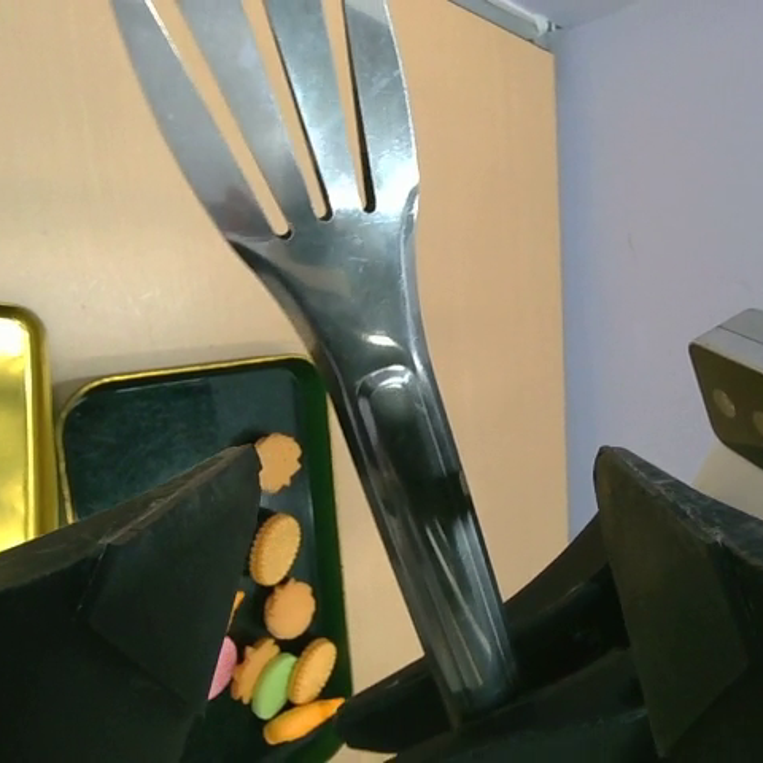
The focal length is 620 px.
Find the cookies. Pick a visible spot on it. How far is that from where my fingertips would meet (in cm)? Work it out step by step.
Where the fingertips would meet: pixel (426, 458), depth ≈ 14.9 cm
Cookies: pixel (280, 549), depth ≈ 43.2 cm
Forward = object depth − fingertip depth = 43.2 − 14.9 = 28.3 cm
Right of the fingertips ≈ -11.3 cm
Down from the fingertips ≈ 9.4 cm
Straight-line distance = √(forward² + right² + down²) = √(28.3² + (-11.3)² + 9.4²) = 31.9 cm
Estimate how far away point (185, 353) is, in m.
0.393
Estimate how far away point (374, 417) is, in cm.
12.8
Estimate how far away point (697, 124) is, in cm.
65.8
